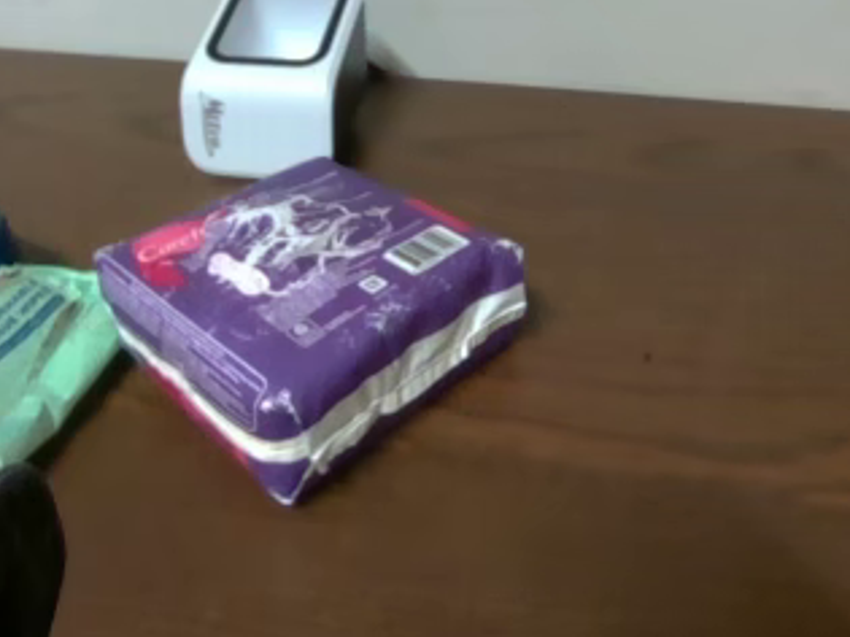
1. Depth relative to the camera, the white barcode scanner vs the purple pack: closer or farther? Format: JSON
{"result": "farther"}
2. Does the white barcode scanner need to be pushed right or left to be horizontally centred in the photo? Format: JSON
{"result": "right"}
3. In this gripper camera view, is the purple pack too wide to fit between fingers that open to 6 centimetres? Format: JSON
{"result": true}
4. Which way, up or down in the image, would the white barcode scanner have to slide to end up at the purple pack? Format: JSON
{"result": "down"}
